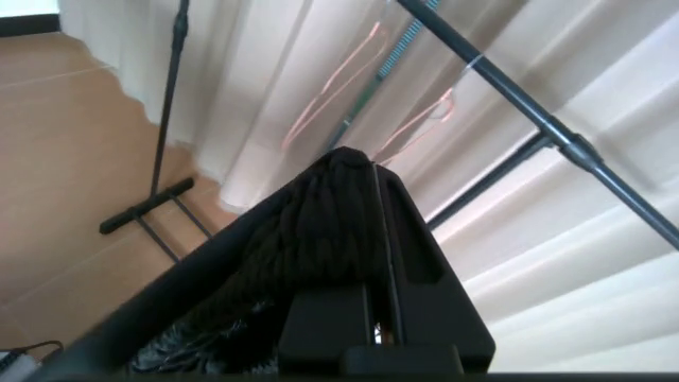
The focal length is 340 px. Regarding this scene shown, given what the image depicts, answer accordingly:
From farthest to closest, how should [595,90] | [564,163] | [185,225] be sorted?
[185,225] > [564,163] > [595,90]

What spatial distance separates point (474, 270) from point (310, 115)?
0.679 meters

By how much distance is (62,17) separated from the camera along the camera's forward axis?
162.3cm

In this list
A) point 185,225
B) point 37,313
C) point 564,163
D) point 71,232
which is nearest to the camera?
point 564,163

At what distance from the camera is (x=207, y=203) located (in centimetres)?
151.9

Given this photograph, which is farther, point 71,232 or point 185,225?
point 185,225

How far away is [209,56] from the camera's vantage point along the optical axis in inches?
49.43

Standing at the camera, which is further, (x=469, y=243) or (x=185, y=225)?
(x=185, y=225)

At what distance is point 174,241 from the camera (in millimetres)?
1354

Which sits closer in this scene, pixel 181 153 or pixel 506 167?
pixel 506 167

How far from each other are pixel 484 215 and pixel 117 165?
4.616ft

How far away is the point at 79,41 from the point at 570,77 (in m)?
2.063

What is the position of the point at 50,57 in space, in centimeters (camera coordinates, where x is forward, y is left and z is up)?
(157.2, 130.5, 60.1)

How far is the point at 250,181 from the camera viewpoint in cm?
140.9

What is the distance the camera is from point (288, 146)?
4.077 ft

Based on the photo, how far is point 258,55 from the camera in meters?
1.103

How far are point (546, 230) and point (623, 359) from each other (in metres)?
0.407

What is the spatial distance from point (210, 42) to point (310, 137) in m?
0.513

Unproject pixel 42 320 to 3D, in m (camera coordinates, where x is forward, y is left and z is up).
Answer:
(1.039, 0.887, -0.399)

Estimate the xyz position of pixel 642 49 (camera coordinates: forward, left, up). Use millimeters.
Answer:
(573, -512, 234)

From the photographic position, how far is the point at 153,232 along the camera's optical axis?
4.328 feet

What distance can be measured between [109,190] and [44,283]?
39.8 cm

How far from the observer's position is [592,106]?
65.6 cm
